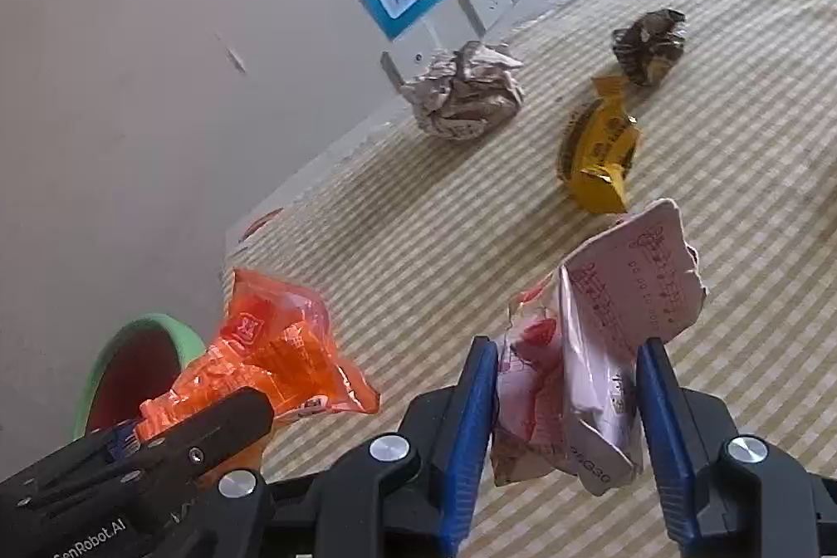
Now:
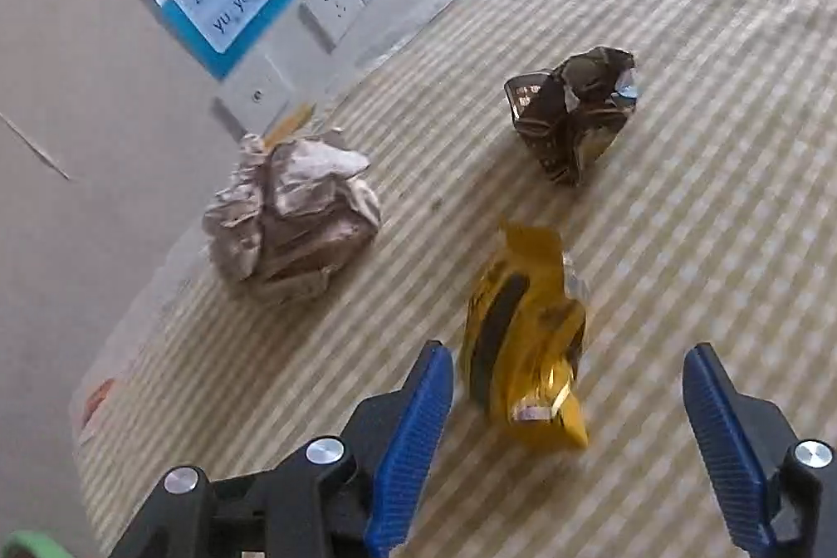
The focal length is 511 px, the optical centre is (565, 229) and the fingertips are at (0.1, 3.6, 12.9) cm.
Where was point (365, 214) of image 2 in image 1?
[514, 95]
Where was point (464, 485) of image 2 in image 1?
[546, 232]
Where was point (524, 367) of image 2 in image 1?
[593, 152]
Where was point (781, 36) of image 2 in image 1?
[795, 21]
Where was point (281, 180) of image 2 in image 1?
[468, 61]
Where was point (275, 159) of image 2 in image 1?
[465, 50]
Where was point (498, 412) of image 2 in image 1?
[574, 178]
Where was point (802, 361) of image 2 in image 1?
[763, 181]
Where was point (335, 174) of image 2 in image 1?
[501, 63]
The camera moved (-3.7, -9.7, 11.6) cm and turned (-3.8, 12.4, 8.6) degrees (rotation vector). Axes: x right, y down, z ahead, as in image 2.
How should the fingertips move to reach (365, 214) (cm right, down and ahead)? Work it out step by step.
Match in image 1: (514, 95)
Lens distortion: small
Without the rotation = (514, 95) rotated by (3.8, -12.4, -8.6) degrees = (372, 69)
Parallax in y = 69 − 214 = -145 px
Pixels from centre = 69 − 229 = -160 px
Depth = (focal length × move down − pixels from centre × move ahead) / parallax = (511 × (-9.7) − (-160) × 11.6) / (-145) = (-4956.7 − (-1856)) / (-145) = -3100.7 / (-145) = 21.4 cm
Right of the camera ≈ -8.8 cm
Down from the camera ≈ -0.6 cm
Offset = (right, down, depth) − fingertips = (-8.8, -0.6, 21.4) − (0.1, 3.6, 12.9) = (-8.9, -4.2, 8.5) cm
Would closing now pinch that exact spot? no
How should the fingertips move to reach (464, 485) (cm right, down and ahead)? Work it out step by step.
Match in image 1: (546, 232)
Lens distortion: too large to triangulate
Estimated depth ≈ 15.6 cm
Right of the camera ≈ -3.4 cm
Down from the camera ≈ 8.7 cm
Offset = (right, down, depth) − fingertips = (-3.4, 8.7, 15.6) − (0.1, 3.6, 12.9) = (-3.5, 5.1, 2.7) cm
Would closing now pinch that exact spot? no
